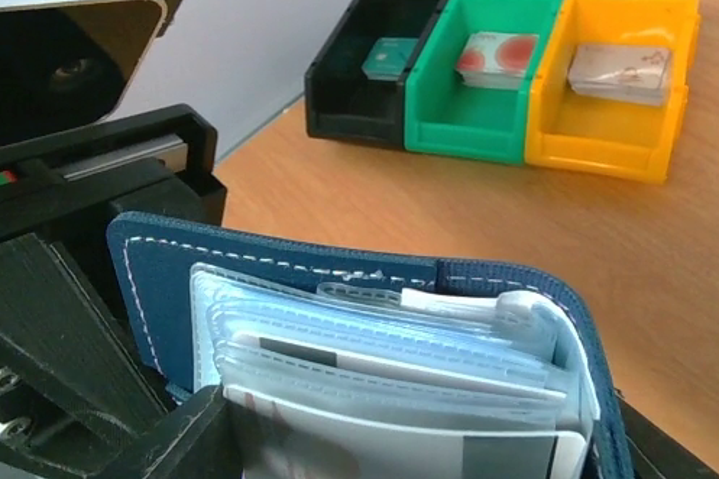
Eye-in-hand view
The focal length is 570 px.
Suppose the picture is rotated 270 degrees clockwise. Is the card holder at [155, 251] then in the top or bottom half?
bottom
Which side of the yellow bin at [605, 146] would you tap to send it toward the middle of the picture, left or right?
right
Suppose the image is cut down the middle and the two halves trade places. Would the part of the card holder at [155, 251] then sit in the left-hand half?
no
